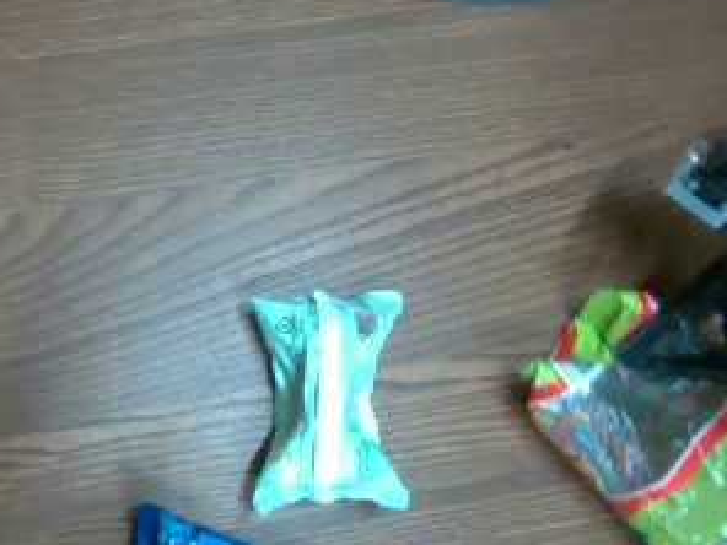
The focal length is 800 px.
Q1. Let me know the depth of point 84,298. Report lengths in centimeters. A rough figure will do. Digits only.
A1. 43

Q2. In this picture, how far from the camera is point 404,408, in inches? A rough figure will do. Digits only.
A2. 18

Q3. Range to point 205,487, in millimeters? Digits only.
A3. 426

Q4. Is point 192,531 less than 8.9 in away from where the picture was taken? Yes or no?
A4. no

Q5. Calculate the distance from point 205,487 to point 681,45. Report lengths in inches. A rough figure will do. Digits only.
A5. 16

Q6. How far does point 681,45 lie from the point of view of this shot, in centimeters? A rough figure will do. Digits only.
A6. 57

